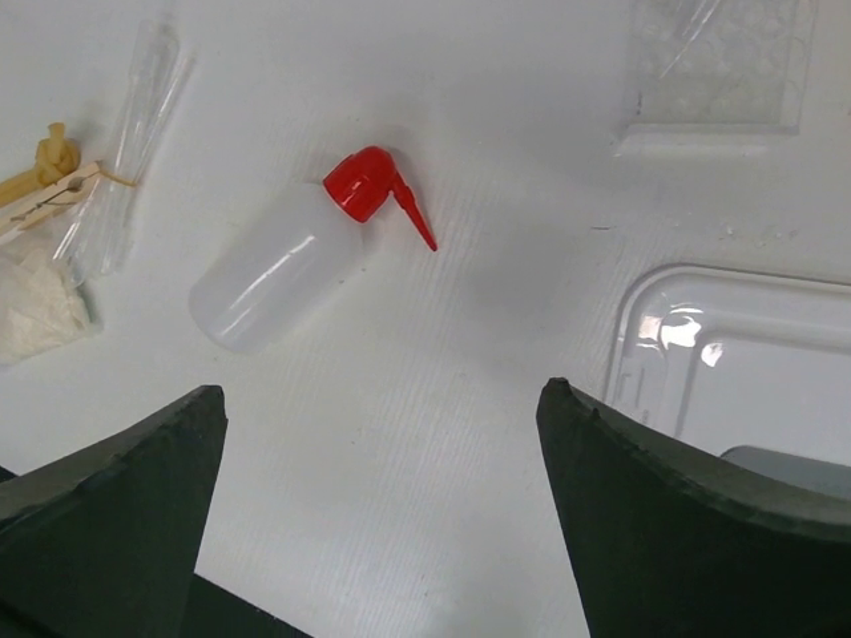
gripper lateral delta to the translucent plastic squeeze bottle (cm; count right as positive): -5.2
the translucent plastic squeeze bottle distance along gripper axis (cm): 15.6
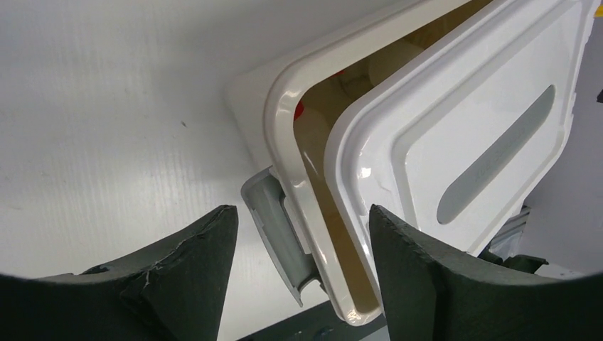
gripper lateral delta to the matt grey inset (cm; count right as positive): 12.0
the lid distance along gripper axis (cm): 5.7
